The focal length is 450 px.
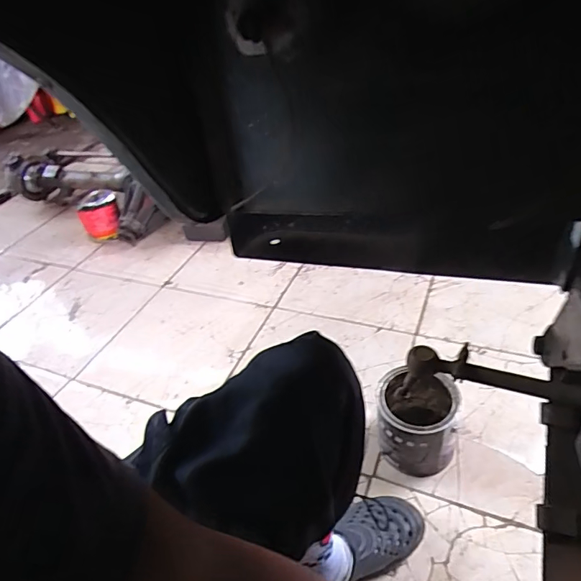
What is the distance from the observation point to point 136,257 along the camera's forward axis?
151.9cm

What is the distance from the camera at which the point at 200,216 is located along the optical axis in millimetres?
476

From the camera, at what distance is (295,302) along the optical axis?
1.306 meters

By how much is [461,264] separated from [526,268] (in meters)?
0.069

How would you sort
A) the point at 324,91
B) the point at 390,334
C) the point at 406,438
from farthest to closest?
1. the point at 390,334
2. the point at 406,438
3. the point at 324,91

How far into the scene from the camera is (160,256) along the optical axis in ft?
5.082

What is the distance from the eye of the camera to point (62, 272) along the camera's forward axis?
4.931 feet

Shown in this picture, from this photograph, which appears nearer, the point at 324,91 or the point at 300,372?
the point at 324,91

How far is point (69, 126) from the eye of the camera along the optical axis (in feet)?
7.616

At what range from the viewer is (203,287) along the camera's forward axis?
4.564ft

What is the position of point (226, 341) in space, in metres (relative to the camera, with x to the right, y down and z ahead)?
(-0.175, 0.138, 1.228)

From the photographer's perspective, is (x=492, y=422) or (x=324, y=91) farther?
(x=492, y=422)

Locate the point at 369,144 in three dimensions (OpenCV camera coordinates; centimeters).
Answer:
(7.5, -13.8, 42.8)

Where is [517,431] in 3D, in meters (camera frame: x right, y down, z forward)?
(0.457, 0.283, 0.908)

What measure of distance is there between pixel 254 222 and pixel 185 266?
2.852 ft

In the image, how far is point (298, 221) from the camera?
0.665m

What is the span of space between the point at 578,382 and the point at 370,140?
36.0 centimetres

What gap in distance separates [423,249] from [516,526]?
57.0cm

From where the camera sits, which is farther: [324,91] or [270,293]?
[270,293]

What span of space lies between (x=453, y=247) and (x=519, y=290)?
2.554 feet

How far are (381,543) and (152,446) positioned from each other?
49.1cm

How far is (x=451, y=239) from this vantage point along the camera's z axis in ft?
1.700

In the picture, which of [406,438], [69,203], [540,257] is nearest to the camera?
[540,257]
